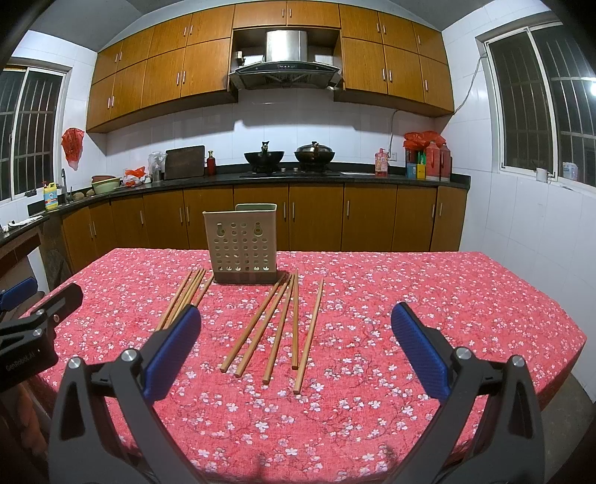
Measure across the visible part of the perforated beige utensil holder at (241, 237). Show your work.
Physical size ≈ 12.7 cm
Edge pixels: (208, 244), (276, 243)
Size in pixels = √((276 - 208)² + (244 - 243)²) = 68 px
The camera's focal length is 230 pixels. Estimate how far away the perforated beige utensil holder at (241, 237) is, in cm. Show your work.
Distance = focal length · physical size / size in pixels = 230 · 12.7 / 68 = 43.0 cm
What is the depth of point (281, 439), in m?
0.150
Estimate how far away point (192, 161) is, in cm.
185.5
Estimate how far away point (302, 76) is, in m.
1.471
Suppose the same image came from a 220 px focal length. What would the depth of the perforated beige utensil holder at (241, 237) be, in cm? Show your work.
Distance = focal length · physical size / size in pixels = 220 · 12.7 / 68 = 41.1 cm
